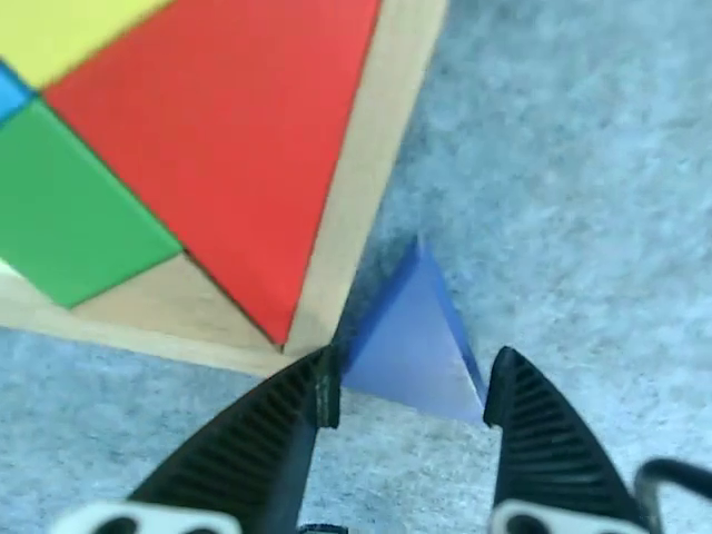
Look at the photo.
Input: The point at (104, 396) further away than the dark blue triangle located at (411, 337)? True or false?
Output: True
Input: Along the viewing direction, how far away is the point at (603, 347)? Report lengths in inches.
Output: Approx. 5in
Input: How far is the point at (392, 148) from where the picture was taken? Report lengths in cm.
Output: Approx. 9cm
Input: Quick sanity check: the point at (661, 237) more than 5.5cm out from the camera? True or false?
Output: True
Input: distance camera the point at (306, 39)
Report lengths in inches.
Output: Approx. 3in
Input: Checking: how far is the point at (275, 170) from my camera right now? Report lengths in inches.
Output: Approx. 4in
